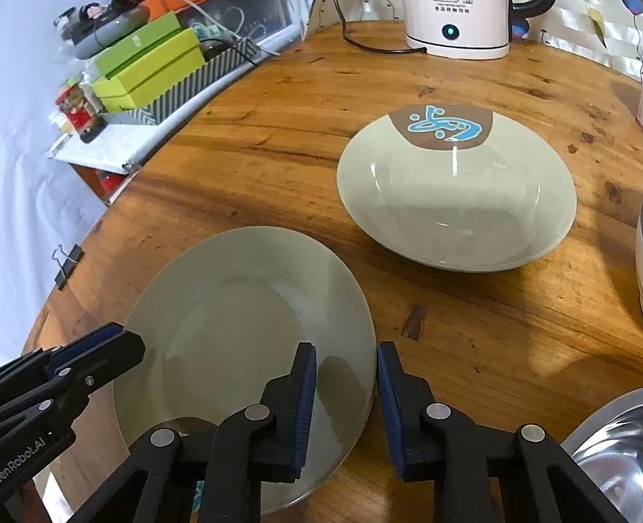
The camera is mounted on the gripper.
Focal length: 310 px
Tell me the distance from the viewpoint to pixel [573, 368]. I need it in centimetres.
~10.8 cm
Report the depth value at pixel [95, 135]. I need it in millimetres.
~497 mm
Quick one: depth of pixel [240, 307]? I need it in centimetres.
~15.1 cm
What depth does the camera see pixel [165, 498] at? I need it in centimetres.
~4.5 cm
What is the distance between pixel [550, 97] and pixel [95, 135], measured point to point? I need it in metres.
~0.770 m
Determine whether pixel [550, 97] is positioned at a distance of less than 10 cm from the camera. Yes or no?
No
